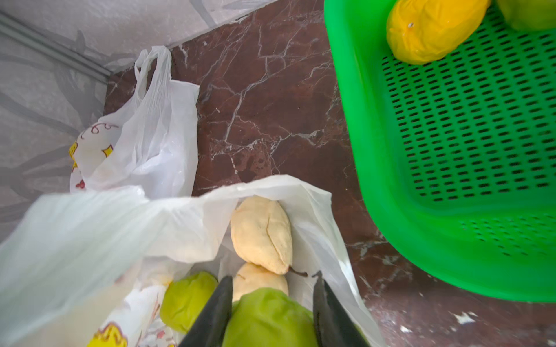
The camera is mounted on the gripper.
yellow-green pear position in the image: (x=186, y=300)
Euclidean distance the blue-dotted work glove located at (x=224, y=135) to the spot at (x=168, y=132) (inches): not in the image
depth reading for the spot at (x=414, y=262) (inches): 4.8
